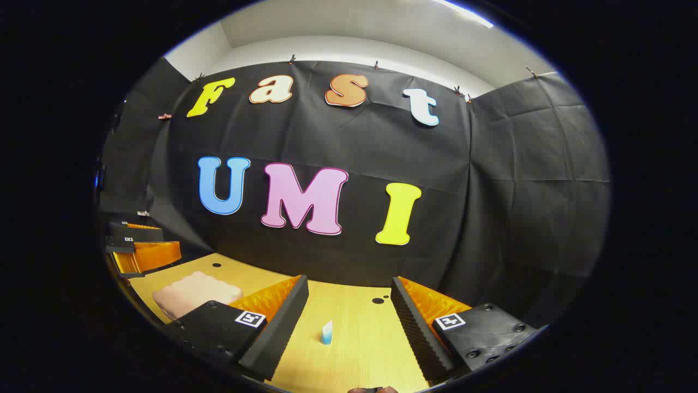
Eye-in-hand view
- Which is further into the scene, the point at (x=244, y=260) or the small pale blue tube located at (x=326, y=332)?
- The point at (x=244, y=260)
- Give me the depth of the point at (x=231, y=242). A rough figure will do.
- 30 inches
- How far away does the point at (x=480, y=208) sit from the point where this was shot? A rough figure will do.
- 27 inches
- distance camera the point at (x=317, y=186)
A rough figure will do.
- 28 inches
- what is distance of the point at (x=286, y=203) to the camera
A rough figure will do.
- 28 inches
